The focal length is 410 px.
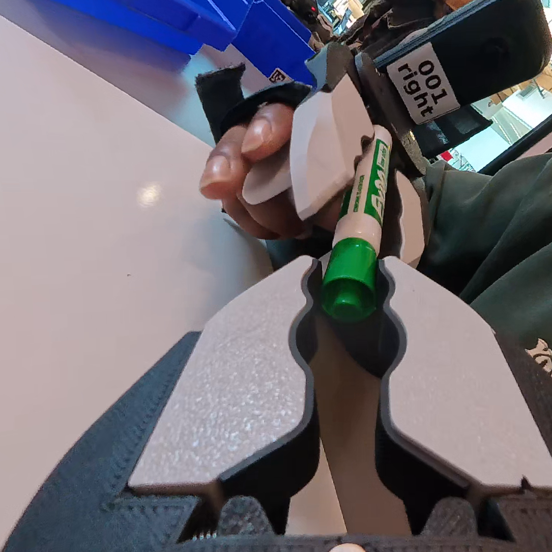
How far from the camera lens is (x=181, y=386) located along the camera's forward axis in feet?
0.28

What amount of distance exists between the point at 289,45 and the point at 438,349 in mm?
661

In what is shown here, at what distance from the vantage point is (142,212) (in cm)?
23.9

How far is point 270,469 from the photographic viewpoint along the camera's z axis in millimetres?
68

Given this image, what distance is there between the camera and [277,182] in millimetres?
169

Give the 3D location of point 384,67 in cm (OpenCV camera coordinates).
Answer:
(6.4, -12.0, 23.3)

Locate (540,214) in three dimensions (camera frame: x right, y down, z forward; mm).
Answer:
(234, -55, 328)

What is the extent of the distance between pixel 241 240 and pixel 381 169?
13.8 centimetres

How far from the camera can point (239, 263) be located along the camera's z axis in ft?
0.89

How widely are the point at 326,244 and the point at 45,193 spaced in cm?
16.4

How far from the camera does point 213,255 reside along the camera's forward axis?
0.26m

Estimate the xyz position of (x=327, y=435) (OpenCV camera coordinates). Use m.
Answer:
(0.029, 0.088, 0.220)

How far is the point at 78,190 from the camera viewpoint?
219mm

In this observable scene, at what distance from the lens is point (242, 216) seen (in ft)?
0.78

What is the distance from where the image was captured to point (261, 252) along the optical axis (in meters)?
0.30
